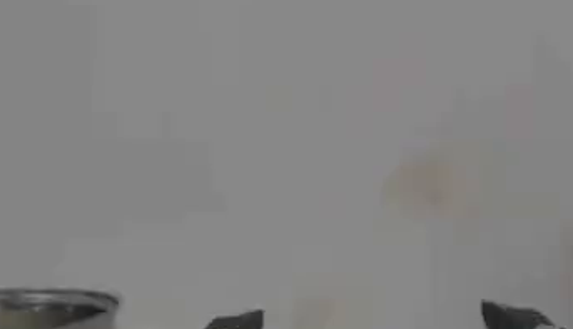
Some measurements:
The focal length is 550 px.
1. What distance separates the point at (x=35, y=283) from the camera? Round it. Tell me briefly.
In camera coordinates, the point at (x=35, y=283) has a depth of 28 inches.
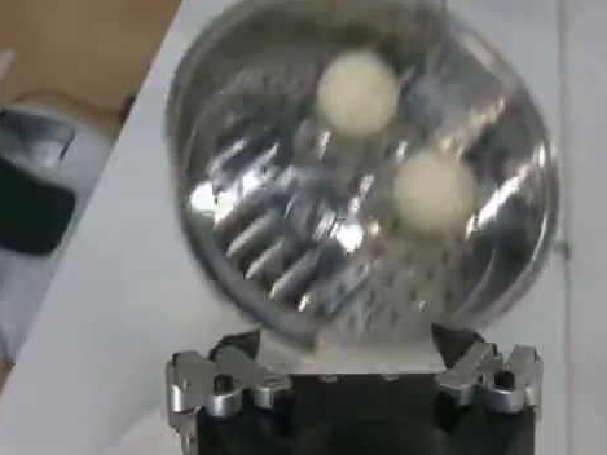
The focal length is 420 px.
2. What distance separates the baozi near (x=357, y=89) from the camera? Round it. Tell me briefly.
In camera coordinates, the baozi near (x=357, y=89) has a depth of 14 inches.
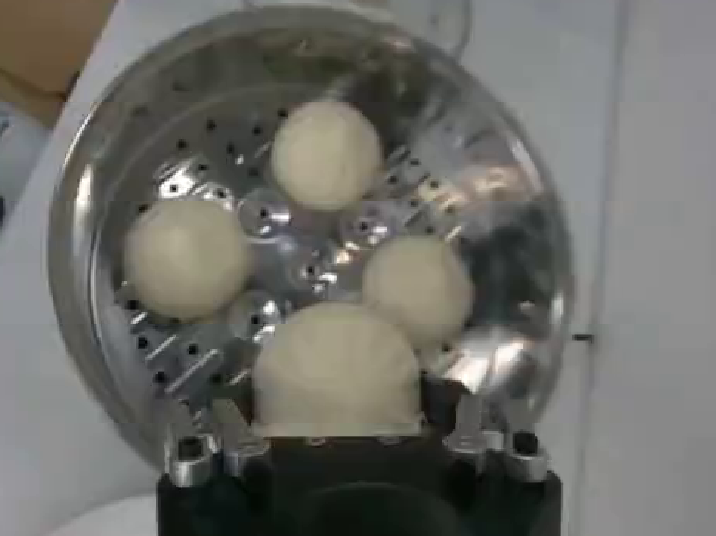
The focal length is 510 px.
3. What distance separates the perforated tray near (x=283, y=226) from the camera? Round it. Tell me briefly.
In camera coordinates, the perforated tray near (x=283, y=226) has a depth of 14 inches.
